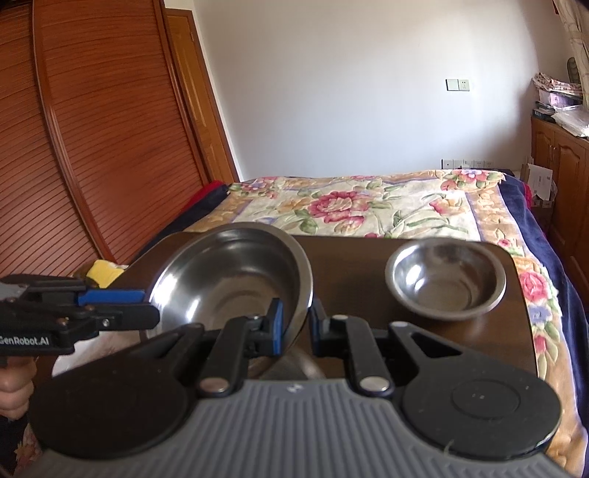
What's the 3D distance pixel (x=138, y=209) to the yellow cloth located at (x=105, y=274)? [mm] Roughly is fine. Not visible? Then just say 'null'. Roughly 434 mm.
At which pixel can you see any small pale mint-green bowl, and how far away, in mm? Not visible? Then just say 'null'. null
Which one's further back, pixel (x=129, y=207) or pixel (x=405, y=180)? My answer is pixel (x=405, y=180).
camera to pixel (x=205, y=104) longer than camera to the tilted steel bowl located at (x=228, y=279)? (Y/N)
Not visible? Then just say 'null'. Y
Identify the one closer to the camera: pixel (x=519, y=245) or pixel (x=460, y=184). The nearer one is pixel (x=519, y=245).
